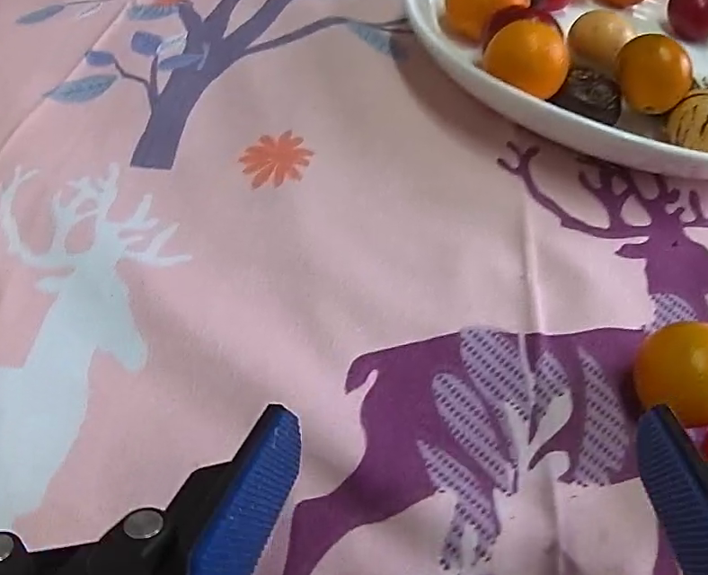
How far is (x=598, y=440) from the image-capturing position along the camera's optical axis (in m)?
0.162

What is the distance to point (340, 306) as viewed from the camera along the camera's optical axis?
19.4cm

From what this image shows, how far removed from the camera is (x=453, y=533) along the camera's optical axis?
0.148m

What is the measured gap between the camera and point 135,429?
0.550ft

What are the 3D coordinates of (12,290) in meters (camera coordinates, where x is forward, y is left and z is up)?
(0.194, 0.140, -0.002)

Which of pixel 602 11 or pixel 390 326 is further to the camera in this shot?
pixel 602 11

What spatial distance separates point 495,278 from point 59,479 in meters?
0.170

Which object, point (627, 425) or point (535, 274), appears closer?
point (627, 425)

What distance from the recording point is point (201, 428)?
16.9 cm

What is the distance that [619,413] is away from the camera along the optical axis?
0.543 feet

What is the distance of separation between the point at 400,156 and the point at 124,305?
130mm

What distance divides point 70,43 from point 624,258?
0.352 m

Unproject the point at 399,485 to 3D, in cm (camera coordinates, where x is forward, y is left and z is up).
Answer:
(15.7, -1.2, -5.9)

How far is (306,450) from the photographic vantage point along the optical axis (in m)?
0.165

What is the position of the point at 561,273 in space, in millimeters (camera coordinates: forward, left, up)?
(199, -78, 5)

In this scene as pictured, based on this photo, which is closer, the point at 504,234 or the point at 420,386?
the point at 420,386

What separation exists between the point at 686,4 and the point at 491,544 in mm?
350

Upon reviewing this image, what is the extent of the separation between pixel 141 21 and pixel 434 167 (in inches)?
9.39

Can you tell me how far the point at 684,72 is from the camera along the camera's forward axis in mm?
205

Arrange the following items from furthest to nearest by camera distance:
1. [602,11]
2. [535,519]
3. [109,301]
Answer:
1. [602,11]
2. [109,301]
3. [535,519]

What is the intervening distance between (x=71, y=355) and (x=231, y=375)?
62 millimetres

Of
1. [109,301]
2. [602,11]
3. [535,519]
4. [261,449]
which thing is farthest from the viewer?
[602,11]

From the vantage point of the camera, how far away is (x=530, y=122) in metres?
0.219
